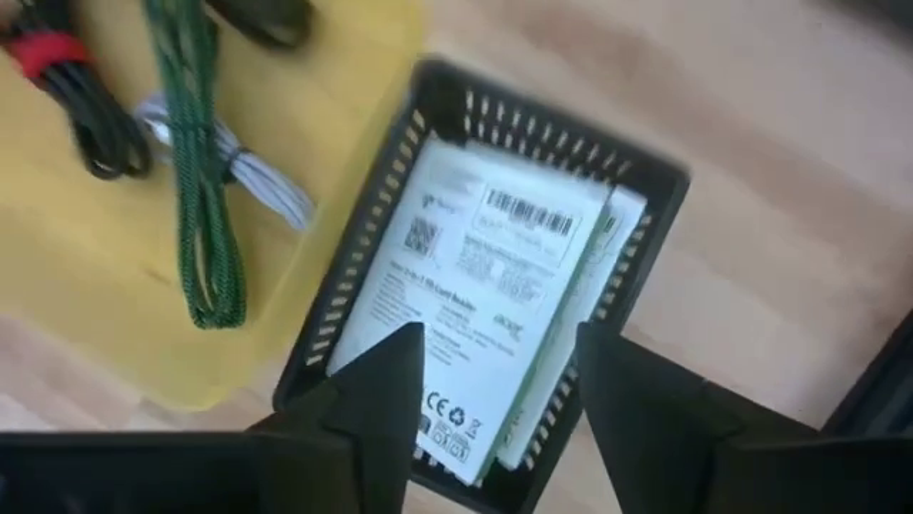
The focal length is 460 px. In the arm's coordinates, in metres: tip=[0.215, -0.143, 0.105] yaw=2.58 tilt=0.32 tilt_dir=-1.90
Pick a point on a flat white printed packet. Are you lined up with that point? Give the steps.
Flat white printed packet: at (478, 301)
Spot straight below the gripper: (500, 304)
Offset right in the picture ~ -0.009 m
Offset up in the picture ~ 0.001 m
Picture right, in the arm's axes = (cos(yaw), sin(yaw)) = (cos(2.58), sin(2.58)) = (-0.846, 0.533)
Picture up, in the arm's axes = (-sin(yaw), cos(yaw)) = (-0.533, -0.846)
Move = offset right * picture right + offset up * picture up = -0.009 * (-0.846, 0.533) + 0.001 * (-0.533, -0.846) = (0.007, -0.006) m
New position = tip + move = (0.215, -0.143) + (0.007, -0.006) = (0.222, -0.149) m
Distance to move = sqrt(0.007**2 + (-0.006)**2) = 0.009 m
Lined up (within 0.02 m)? 0.009 < 0.02, so yes
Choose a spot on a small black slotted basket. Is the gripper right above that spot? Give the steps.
Small black slotted basket: at (430, 86)
Spot straight below the gripper: (500, 304)
Offset right in the picture ~ -0.027 m
Offset up in the picture ~ 0.081 m
Picture right, in the arm's axes = (cos(yaw), sin(yaw)) = (cos(2.58), sin(2.58)) = (-0.846, 0.533)
Picture up, in the arm's axes = (-sin(yaw), cos(yaw)) = (-0.533, -0.846)
Move = offset right * picture right + offset up * picture up = -0.027 * (-0.846, 0.533) + 0.081 * (-0.533, -0.846) = (-0.020, -0.083) m
New position = tip + move = (0.215, -0.143) + (-0.020, -0.083) = (0.195, -0.226) m
Distance to move = sqrt((-0.020)**2 + (-0.083)**2) = 0.085 m
Lined up (within 0.02 m)? 0.085 >= 0.02, so no
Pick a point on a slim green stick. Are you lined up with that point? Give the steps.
Slim green stick: at (193, 187)
Spot straight below the gripper: (500, 304)
Offset right in the picture ~ -0.142 m
Offset up in the picture ~ 0.047 m
Picture right, in the arm's axes = (cos(yaw), sin(yaw)) = (cos(2.58), sin(2.58)) = (-0.846, 0.533)
Picture up, in the arm's axes = (-sin(yaw), cos(yaw)) = (-0.533, -0.846)
Move = offset right * picture right + offset up * picture up = -0.142 * (-0.846, 0.533) + 0.047 * (-0.533, -0.846) = (0.095, -0.115) m
New position = tip + move = (0.215, -0.143) + (0.095, -0.115) = (0.310, -0.258) m
Distance to move = sqrt(0.095**2 + (-0.115)**2) = 0.149 m
Lined up (within 0.02 m)? 0.149 >= 0.02, so no
